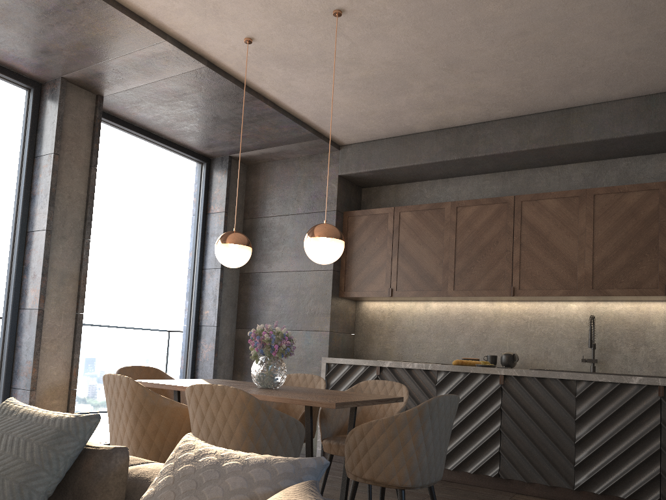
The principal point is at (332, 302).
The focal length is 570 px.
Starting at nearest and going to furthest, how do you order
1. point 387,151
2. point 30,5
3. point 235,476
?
point 235,476 < point 30,5 < point 387,151

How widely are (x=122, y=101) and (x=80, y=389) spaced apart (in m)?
2.47

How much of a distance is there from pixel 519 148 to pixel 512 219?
58cm

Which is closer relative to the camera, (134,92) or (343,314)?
(134,92)

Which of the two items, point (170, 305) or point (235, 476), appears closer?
point (235, 476)

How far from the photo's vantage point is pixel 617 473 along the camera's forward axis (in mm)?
4086

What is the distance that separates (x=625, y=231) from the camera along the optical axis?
174 inches

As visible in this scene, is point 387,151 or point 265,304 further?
point 265,304

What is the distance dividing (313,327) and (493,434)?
2.01 m

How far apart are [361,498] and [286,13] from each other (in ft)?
10.6

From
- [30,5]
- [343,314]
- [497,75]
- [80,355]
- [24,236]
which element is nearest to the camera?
[30,5]

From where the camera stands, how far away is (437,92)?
4.45 m

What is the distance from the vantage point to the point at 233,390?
252cm

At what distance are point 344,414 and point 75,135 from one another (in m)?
3.06

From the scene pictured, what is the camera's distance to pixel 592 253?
4.52m

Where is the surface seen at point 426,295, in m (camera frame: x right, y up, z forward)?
(0.85, 0.06, 5.22)

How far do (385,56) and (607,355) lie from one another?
294 centimetres

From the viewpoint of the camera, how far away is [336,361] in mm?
5363

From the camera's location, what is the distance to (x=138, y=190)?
543cm

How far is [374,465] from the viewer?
2.73 m

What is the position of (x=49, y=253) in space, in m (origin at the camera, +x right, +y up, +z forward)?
(-2.15, 0.37, 4.35)

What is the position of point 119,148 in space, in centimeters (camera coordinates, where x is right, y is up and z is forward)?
(-195, 140, 525)

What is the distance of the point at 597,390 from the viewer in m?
4.21
